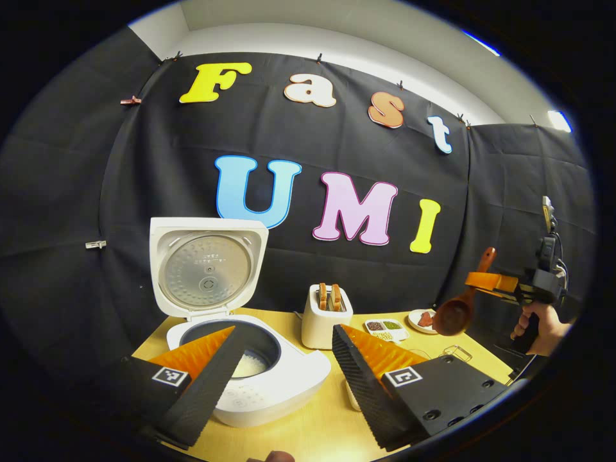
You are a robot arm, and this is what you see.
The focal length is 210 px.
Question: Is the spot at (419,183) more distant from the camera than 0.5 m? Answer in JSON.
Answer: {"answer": true}

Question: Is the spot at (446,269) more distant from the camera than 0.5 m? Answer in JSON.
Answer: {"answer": true}

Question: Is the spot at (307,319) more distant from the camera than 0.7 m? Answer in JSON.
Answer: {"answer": false}

